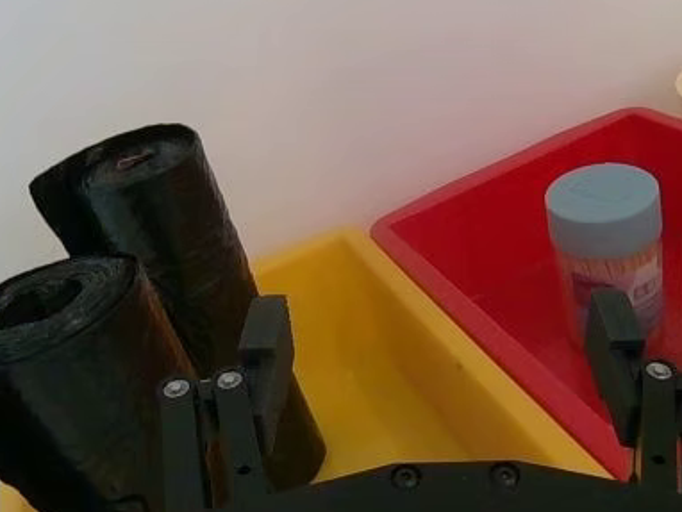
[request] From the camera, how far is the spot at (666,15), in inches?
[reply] 17.4 in
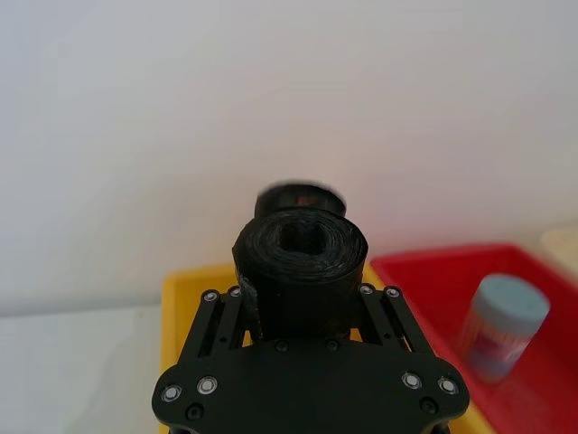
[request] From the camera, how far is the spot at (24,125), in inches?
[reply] 11.5 in
